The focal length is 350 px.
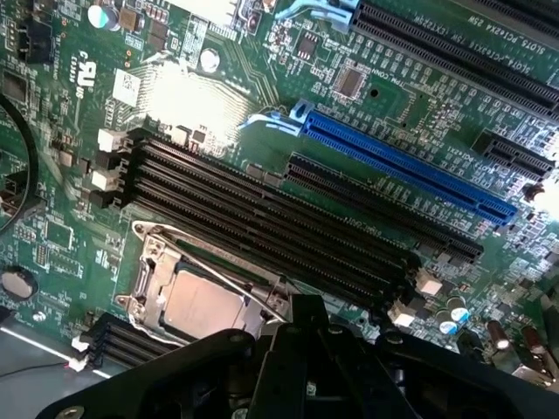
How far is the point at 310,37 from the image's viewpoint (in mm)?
129

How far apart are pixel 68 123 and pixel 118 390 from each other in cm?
13.7

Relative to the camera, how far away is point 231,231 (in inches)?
6.79

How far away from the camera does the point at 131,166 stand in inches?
6.17

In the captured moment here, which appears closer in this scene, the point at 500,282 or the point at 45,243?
the point at 500,282

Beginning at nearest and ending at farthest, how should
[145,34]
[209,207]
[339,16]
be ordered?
[339,16] → [145,34] → [209,207]

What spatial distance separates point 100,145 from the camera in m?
0.151

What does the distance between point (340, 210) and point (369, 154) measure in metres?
0.033

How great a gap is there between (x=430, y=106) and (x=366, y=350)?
3.70 inches

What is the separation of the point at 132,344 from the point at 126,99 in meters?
0.151

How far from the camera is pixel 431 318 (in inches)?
6.78

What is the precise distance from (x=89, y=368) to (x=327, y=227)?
0.615ft

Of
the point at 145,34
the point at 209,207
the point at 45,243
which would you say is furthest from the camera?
the point at 45,243

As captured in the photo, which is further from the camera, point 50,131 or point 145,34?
point 50,131

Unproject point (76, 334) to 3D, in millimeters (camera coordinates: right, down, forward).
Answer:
(-137, 82, 230)

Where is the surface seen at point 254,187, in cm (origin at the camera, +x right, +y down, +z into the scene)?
(-1.1, -1.2, 15.5)

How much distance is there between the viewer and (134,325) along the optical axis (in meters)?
0.208

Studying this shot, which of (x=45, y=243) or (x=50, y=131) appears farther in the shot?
(x=45, y=243)

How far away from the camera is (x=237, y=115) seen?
146mm

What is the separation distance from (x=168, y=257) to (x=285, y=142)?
86mm

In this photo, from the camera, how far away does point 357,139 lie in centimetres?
13.2

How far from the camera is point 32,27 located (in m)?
0.139

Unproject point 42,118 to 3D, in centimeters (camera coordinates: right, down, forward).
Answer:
(-11.5, -4.6, 16.5)
